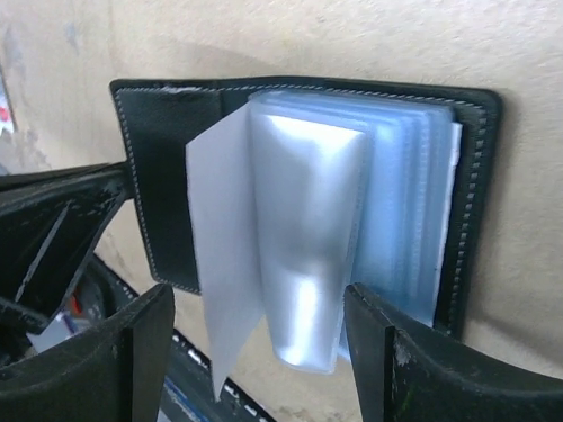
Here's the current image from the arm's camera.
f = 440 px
Prompt: How far must the end effector move forward until its tips are level with the card holder at pixel (x=162, y=115)? Use cm. Leave out the unit.
Response: 7.5

Prompt: how much to nudge the hand left or right for the card holder at pixel (x=162, y=115)
Use cm. Leave out the unit. Use signs: + is right.
Response: -4.0

